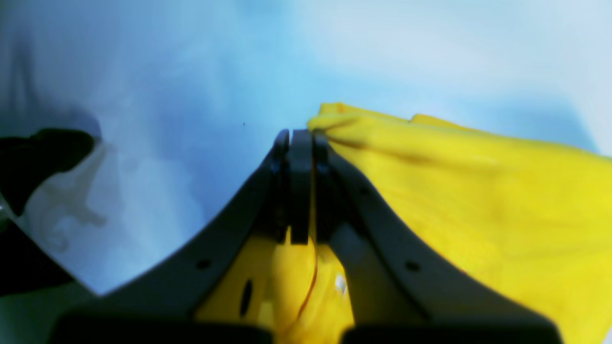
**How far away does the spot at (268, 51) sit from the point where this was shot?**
8.9 inches

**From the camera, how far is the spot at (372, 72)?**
8.1 inches

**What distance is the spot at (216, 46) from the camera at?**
9.4 inches

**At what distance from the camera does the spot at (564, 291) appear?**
6.5 inches

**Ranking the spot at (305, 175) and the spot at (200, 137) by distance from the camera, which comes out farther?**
the spot at (200, 137)

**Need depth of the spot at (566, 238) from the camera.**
6.3 inches

